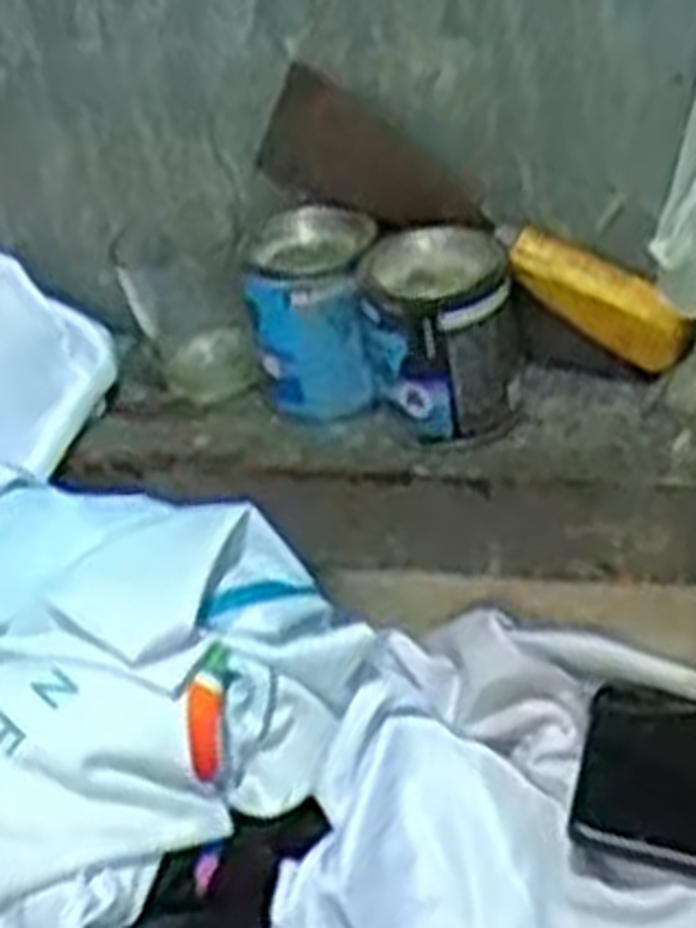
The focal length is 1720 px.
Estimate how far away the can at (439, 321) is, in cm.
61.5
